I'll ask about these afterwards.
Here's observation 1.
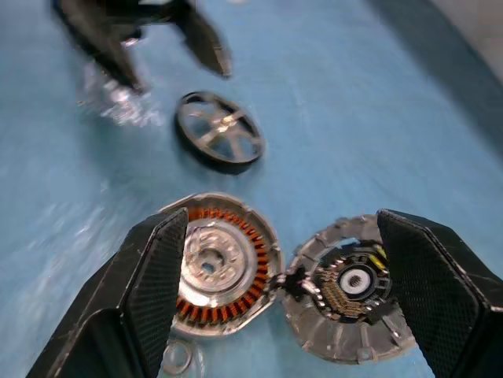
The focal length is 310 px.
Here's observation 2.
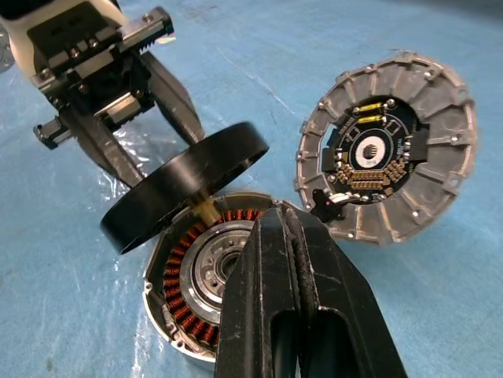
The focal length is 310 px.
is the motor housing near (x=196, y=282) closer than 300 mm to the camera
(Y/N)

Y

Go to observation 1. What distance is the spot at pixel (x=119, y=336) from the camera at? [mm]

61 mm

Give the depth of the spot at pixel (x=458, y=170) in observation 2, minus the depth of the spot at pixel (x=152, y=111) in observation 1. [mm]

-172 mm

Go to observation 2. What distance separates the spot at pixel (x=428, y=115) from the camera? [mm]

131 mm

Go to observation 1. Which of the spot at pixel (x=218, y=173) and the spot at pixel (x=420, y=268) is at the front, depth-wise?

The spot at pixel (x=420, y=268)

